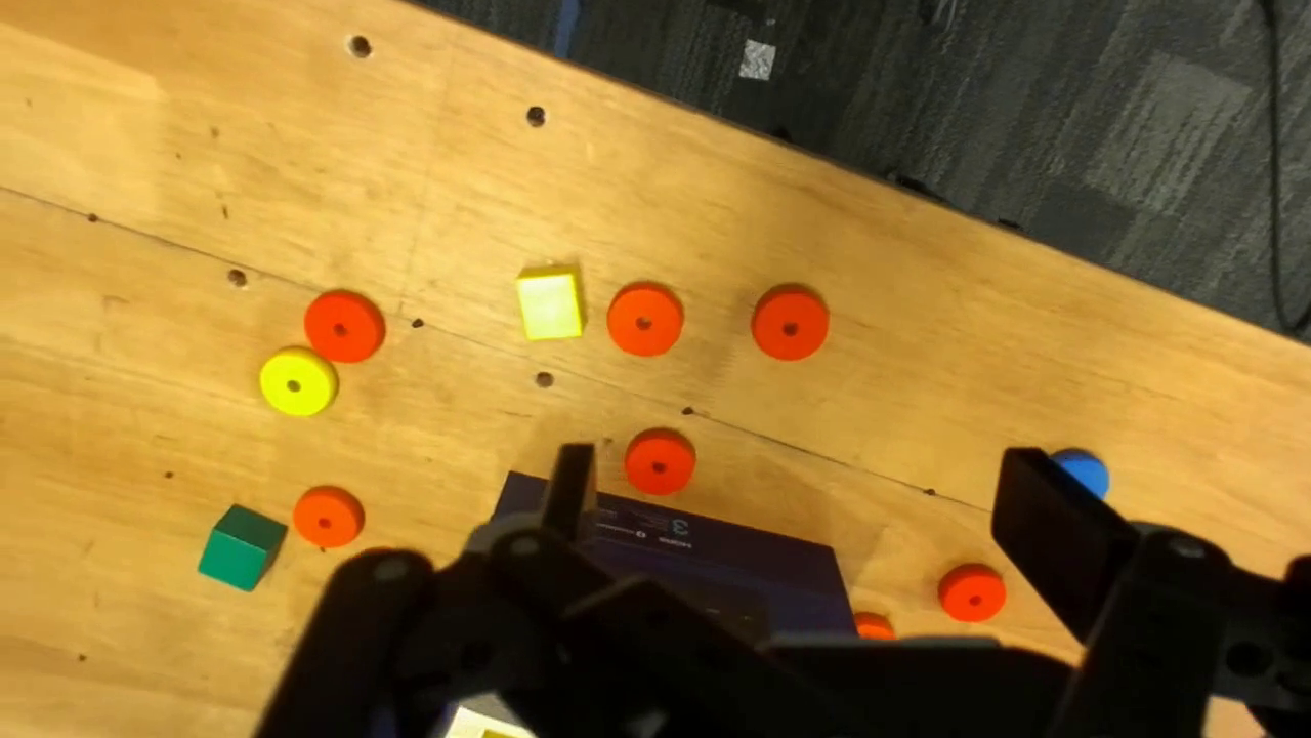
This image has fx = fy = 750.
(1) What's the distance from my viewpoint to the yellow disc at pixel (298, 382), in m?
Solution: 0.386 metres.
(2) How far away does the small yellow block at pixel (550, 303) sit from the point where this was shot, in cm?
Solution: 35.6 centimetres.
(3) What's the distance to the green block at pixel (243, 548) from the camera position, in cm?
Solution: 41.5 centimetres.
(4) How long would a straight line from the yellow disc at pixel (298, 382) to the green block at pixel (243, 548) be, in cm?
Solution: 10.6 centimetres.
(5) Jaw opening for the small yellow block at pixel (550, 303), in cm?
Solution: 2.9 centimetres.
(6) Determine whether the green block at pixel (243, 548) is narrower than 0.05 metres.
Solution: Yes.
